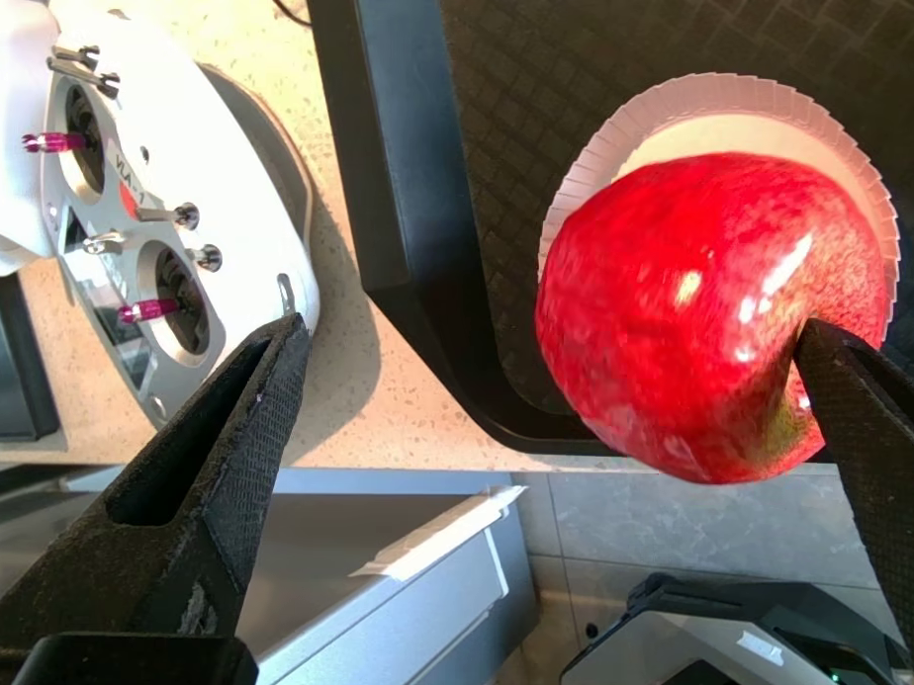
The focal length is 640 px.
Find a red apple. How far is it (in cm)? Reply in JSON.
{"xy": [718, 249], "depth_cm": 12.8}
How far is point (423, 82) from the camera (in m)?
0.231
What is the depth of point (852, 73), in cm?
16.4
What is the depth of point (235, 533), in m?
0.089
